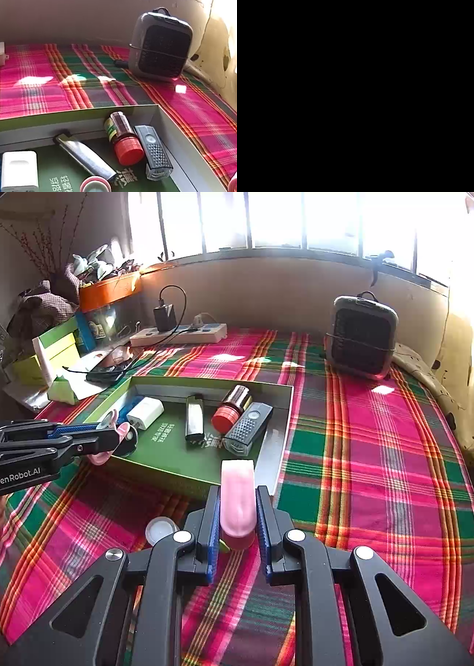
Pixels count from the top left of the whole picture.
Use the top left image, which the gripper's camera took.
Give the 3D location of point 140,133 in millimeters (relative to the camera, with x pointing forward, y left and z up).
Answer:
(244, -25, -41)

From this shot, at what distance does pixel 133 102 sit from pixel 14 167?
0.22 metres

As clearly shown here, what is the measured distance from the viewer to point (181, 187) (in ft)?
0.72

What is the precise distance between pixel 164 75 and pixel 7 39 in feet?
1.23

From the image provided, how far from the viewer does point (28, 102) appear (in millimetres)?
284

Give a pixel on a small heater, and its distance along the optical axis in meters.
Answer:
[160,48], 0.407 meters

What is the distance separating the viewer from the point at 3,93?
0.28 m

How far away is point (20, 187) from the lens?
0.15 metres

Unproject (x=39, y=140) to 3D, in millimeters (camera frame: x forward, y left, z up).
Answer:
(222, 85, -46)

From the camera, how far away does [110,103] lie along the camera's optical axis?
0.33m

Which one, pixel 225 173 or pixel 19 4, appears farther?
pixel 19 4

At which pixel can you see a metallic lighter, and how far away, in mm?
(85, 158), 207 mm

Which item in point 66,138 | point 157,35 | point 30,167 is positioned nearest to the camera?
point 30,167

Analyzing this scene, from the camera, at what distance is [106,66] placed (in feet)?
1.49

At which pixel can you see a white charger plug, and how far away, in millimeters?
[19,175], 159 millimeters

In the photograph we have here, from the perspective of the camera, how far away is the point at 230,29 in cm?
59.4

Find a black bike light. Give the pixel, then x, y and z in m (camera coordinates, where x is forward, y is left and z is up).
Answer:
(155,150), at (0.224, -0.040, -0.056)

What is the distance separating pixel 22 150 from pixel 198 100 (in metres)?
0.35

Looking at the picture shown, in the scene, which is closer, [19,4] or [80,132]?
[80,132]

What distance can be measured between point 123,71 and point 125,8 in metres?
0.22

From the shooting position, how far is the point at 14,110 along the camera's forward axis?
0.26 meters
